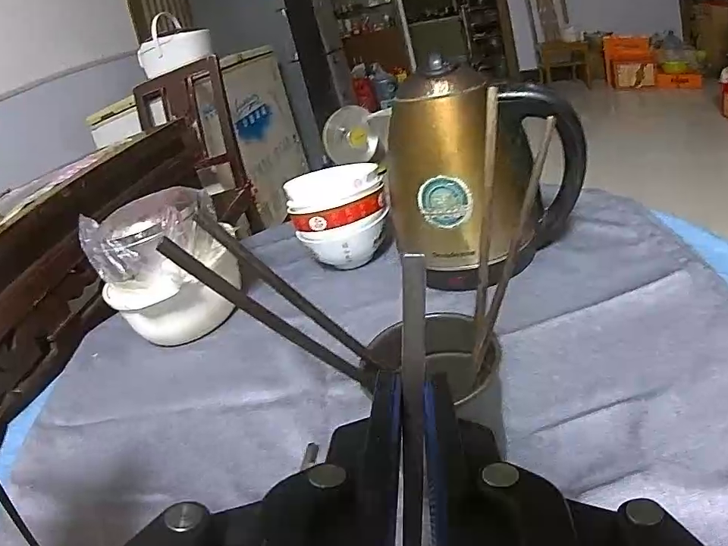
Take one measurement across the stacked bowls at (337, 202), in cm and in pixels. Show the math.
True span ≈ 12.1 cm
Edge pixels: (330, 167), (351, 268)
Span in the image = sqrt((351 - 330)^2 + (268 - 167)^2) = 103 px
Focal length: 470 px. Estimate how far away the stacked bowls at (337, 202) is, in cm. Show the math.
Distance = focal length * true span / span in the image = 470 * 12.1 / 103 = 55.2 cm
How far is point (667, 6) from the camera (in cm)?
367.5
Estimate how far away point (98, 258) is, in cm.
44.0
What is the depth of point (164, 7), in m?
2.250
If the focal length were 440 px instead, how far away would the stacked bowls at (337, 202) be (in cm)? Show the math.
Distance = focal length * true span / span in the image = 440 * 12.1 / 103 = 51.7 cm
